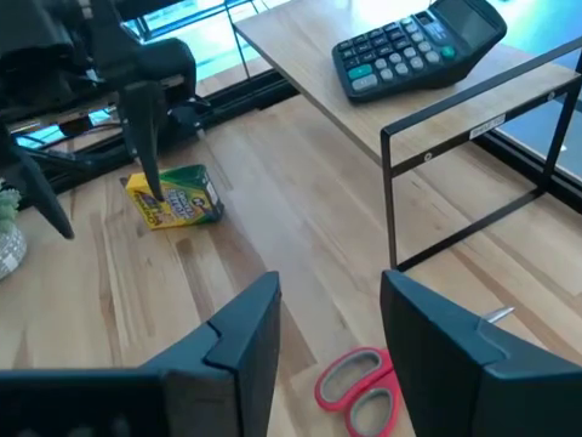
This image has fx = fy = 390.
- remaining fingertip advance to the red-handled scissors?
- 17.0 centimetres
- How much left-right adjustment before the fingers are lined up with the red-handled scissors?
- 5.5 centimetres to the right
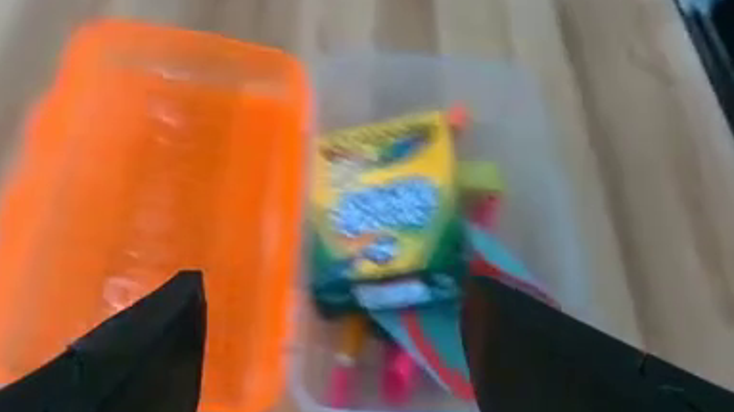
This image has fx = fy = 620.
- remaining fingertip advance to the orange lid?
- 23.8 centimetres
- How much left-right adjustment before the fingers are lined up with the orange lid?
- 8.9 centimetres to the left
